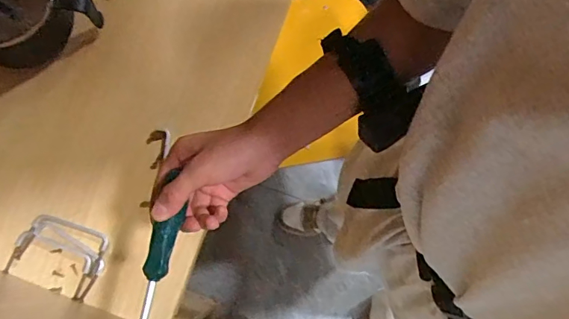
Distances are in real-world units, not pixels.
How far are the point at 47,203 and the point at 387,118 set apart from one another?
1.465 ft

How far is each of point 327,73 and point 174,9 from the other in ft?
1.161

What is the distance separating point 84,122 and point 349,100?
15.32 inches

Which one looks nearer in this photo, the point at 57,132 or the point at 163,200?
the point at 163,200

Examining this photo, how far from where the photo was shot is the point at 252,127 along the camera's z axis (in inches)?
16.49

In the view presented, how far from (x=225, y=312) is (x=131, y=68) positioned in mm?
788

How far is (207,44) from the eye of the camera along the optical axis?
26.11 inches

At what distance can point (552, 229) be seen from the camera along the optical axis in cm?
26.6

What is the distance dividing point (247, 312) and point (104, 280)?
730mm

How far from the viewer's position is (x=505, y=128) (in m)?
0.273

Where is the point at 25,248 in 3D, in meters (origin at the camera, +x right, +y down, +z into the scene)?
(-0.326, 0.112, 0.566)

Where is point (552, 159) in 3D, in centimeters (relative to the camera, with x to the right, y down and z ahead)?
(13.5, 0.0, 24.9)

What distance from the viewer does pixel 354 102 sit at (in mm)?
419

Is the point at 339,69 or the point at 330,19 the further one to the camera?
the point at 330,19

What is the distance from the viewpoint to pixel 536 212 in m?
0.275

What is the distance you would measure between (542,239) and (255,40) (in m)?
0.481

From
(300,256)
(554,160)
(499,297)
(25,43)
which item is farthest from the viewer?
(300,256)

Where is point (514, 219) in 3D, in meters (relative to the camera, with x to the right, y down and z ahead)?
(0.136, 0.036, 0.292)

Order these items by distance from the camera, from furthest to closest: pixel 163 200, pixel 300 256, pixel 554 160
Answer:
1. pixel 300 256
2. pixel 163 200
3. pixel 554 160

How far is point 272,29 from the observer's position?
26.05 inches

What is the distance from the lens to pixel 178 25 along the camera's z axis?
2.170 ft

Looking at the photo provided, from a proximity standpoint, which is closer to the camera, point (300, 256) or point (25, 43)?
point (25, 43)

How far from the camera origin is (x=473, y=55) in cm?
30.4
